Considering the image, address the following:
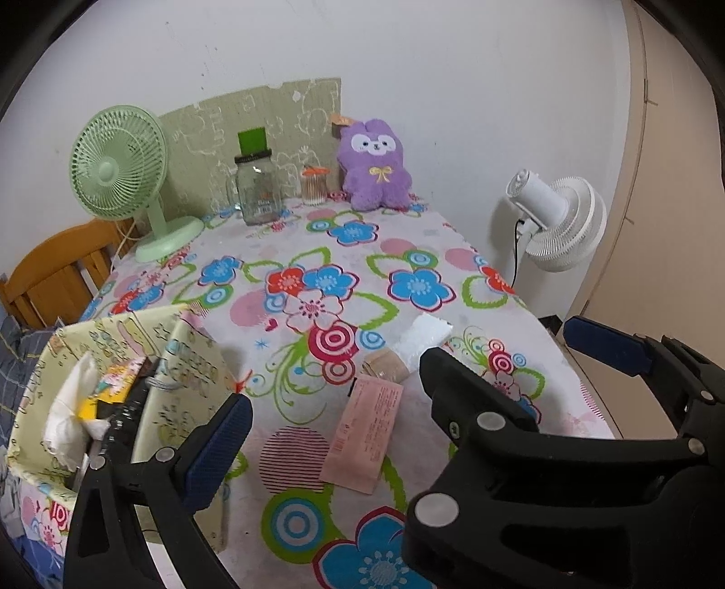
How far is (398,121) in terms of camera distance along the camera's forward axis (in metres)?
0.529

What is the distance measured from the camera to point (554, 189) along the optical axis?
1.960ft

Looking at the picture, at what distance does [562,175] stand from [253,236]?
94.9 cm

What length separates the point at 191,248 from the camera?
1.461 ft

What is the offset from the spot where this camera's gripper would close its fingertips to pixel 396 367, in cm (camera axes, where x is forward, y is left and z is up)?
(10.3, -2.7, -0.8)

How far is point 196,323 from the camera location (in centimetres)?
16.9

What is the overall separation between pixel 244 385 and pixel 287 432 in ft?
0.213

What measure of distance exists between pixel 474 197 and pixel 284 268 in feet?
1.965

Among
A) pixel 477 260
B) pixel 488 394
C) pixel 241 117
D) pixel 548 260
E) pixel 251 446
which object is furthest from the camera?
pixel 548 260

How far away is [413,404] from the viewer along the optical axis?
0.220 meters

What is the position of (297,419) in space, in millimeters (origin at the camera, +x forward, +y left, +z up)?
(211, 55, -83)

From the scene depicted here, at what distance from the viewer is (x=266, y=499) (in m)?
0.160

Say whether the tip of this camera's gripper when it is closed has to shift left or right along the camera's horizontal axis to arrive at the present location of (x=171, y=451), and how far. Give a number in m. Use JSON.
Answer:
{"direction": "left", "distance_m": 0.062}

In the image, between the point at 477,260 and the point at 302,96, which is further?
the point at 302,96

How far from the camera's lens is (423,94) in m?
0.488

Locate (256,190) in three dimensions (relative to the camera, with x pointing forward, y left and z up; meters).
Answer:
(0.447, 0.200, 0.231)

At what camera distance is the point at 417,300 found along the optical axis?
1.032 ft

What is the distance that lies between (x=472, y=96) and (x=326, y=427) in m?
0.761

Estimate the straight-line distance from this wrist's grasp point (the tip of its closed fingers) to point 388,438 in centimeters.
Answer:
8.2

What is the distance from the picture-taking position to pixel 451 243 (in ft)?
1.375

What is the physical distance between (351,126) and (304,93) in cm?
13.4

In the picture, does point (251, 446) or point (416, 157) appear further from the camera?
point (416, 157)

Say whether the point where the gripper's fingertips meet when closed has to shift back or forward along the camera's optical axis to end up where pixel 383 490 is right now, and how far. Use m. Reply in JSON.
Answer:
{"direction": "forward", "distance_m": 0.038}

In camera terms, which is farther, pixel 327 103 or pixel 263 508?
pixel 327 103

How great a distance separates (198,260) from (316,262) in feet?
0.715

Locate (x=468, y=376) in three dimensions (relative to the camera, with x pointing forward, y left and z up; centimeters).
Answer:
(8.0, -3.1, -1.8)

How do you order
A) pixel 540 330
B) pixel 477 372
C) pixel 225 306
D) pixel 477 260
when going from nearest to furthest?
pixel 477 372 < pixel 540 330 < pixel 225 306 < pixel 477 260
